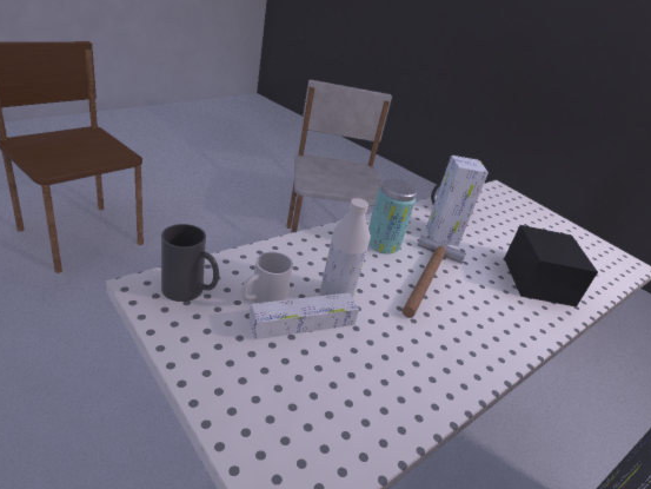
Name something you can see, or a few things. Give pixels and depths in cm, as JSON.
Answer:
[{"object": "mug", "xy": [270, 282], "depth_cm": 80.5}, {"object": "box", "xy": [456, 199], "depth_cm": 106.2}, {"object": "bottle", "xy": [346, 251], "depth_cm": 80.3}]

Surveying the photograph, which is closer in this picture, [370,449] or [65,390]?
[370,449]

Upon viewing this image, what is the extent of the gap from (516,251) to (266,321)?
628mm

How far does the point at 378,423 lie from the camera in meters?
0.680

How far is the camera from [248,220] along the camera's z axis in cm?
270.5

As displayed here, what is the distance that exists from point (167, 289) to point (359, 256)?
0.330m

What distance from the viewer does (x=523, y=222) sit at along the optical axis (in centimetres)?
131.5

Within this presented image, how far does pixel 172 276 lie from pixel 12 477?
1.067 meters

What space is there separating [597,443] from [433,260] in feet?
4.589

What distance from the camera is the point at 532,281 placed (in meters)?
0.981

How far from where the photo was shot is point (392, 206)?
0.976 meters

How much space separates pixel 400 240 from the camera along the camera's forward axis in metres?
1.038

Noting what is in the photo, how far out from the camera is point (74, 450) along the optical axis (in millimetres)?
1472

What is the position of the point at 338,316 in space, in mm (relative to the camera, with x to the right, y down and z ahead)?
(23, 124, 809)

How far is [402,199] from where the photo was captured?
96.8cm

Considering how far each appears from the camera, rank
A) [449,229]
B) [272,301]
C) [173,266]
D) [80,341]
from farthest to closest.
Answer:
[80,341]
[449,229]
[272,301]
[173,266]

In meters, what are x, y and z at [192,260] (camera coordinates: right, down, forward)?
(-0.216, 0.027, 0.771)

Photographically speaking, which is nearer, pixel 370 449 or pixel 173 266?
pixel 370 449
